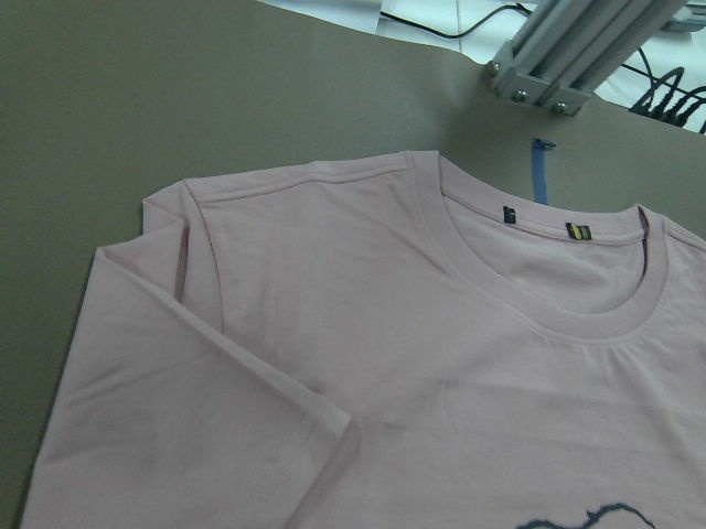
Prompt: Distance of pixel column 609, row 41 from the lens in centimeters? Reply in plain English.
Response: The z-distance from the camera to pixel column 609, row 41 is 30.9 cm.

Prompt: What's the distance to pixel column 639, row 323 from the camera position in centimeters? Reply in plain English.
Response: The range from the camera to pixel column 639, row 323 is 31.8 cm.

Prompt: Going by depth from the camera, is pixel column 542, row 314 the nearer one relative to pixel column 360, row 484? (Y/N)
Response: N.

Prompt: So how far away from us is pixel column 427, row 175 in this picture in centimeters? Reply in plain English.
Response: Measured from the camera, pixel column 427, row 175 is 31.2 cm away.

